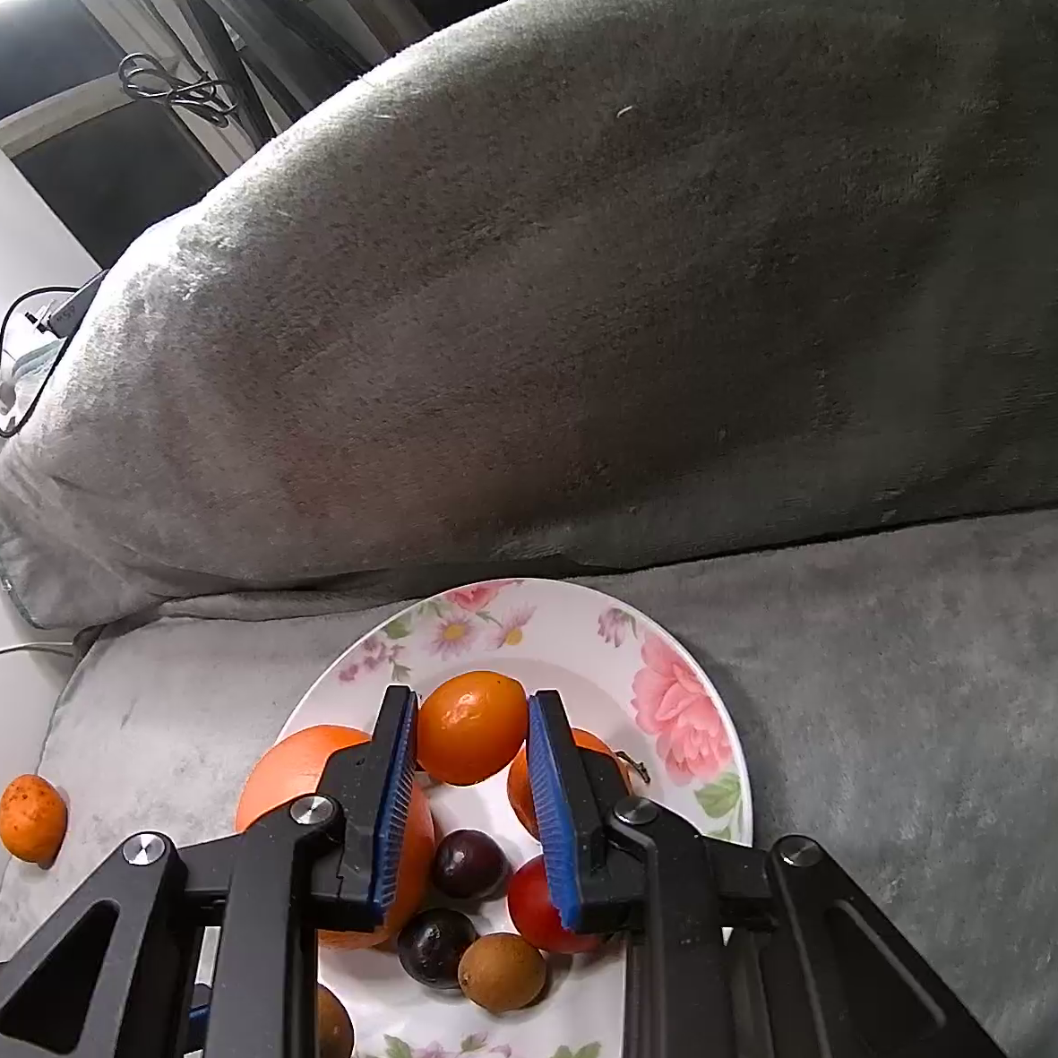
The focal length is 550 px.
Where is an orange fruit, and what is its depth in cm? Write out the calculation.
Pixel: (473, 718)
Endpoints: (472, 672), (472, 783)
Span in the image = 783 - 672 = 111 px
Physical span: about 2.6 cm
Depth = focal length * physical span / span in the image = 550 * 2.6 / 111 = 12.9 cm
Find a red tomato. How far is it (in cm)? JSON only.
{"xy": [529, 899], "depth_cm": 12.5}
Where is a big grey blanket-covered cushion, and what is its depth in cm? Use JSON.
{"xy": [597, 285], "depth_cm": 12.2}
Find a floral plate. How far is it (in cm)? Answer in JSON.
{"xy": [628, 685], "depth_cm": 16.0}
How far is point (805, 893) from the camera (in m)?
0.056
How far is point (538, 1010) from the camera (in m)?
0.116
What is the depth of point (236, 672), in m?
0.306
